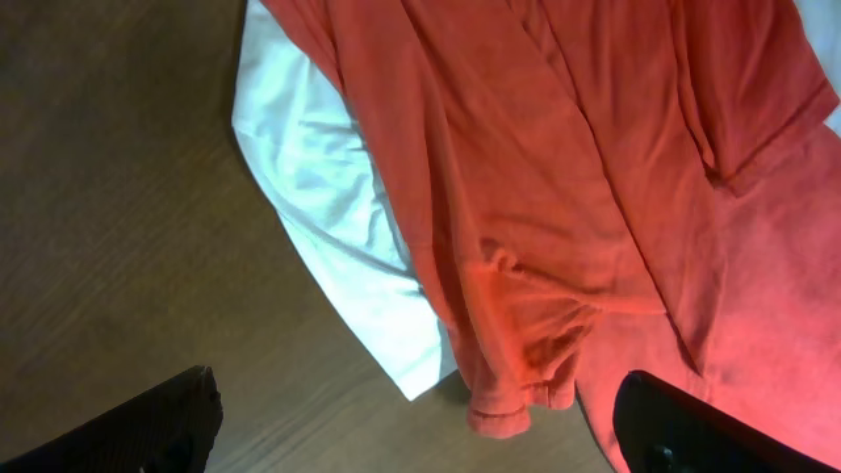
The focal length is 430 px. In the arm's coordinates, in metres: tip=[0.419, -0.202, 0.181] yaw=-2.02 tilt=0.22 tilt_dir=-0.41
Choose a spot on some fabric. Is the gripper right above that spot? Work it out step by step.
Fabric: at (305, 153)
Spot straight below the gripper: (420, 235)
Gap right in the image ≈ -0.071 m
Gap up in the image ≈ 0.049 m
Image right, in the arm's axes = (cos(yaw), sin(yaw)) = (cos(-2.02), sin(-2.02)) = (-0.434, -0.901)
Image up, in the arm's axes = (-sin(yaw), cos(yaw)) = (0.901, -0.434)
Move = gap right × image right + gap up × image up = -0.071 × (-0.434, -0.901) + 0.049 × (0.901, -0.434) = (0.075, 0.043) m
Goal = tip + move = (0.419, -0.202) + (0.075, 0.043) = (0.494, -0.159) m
Length of the move = √(0.075² + 0.043²) = 0.086 m
Lined up (within 0.02 m)? 0.086 ≥ 0.02, so no
